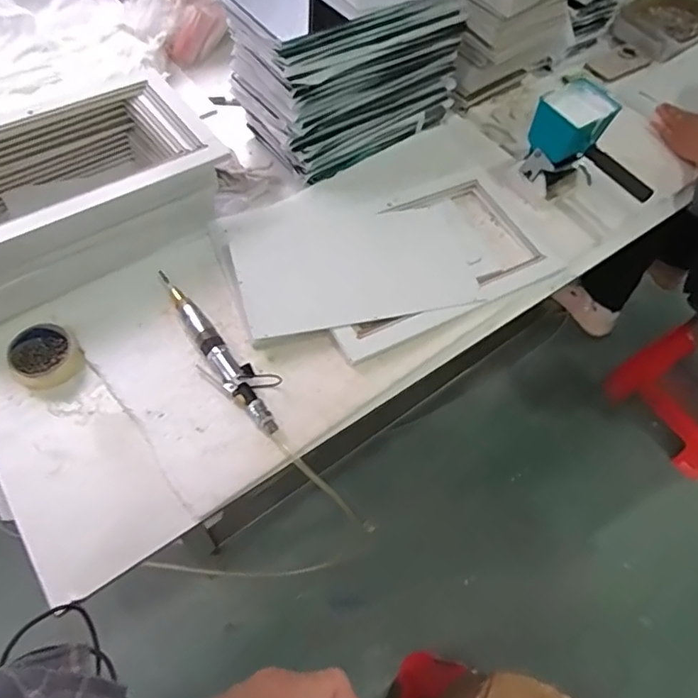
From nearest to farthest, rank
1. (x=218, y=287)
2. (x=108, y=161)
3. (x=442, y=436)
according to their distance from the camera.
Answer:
(x=218, y=287)
(x=108, y=161)
(x=442, y=436)

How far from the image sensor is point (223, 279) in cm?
87.6

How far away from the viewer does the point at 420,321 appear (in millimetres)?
857

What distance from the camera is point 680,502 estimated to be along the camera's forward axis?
5.654 feet

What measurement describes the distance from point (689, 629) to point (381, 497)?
843 mm

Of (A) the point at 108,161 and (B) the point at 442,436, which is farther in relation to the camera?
(B) the point at 442,436

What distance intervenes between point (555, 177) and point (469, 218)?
0.174 m

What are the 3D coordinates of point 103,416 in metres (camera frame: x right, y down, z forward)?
(-0.336, 0.091, 0.766)

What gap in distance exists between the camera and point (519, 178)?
1.067 meters

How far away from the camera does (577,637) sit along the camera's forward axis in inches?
57.94

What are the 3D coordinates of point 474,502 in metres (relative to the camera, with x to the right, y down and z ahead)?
(0.346, 0.421, 1.579)

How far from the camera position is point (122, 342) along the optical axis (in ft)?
2.662

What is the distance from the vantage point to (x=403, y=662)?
140.3 centimetres

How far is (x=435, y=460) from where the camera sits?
5.247 feet

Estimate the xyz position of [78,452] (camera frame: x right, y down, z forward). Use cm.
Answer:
(-35.5, 13.5, 73.3)

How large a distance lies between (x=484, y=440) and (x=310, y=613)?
2.189 feet

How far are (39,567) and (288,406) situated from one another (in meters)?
0.348

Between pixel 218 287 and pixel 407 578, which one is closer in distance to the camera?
pixel 218 287

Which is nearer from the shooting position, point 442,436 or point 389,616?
point 389,616

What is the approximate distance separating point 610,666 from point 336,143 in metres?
1.416

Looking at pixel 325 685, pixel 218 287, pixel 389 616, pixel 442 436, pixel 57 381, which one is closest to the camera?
pixel 325 685

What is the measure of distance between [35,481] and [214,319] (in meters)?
0.317

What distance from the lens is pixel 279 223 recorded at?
2.953 ft
